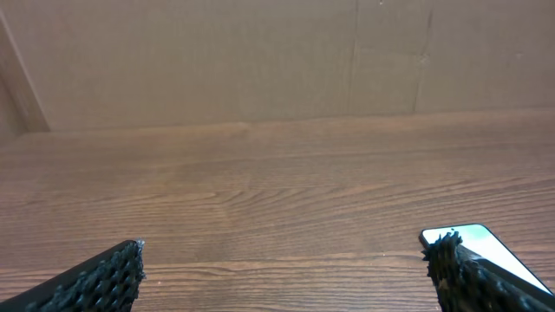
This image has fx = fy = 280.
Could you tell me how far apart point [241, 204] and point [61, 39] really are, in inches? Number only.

19.2

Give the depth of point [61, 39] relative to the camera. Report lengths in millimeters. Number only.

528

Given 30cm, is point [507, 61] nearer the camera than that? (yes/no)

no

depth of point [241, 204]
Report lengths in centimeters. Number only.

37.7

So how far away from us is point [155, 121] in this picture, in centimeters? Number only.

61.0

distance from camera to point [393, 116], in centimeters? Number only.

60.5

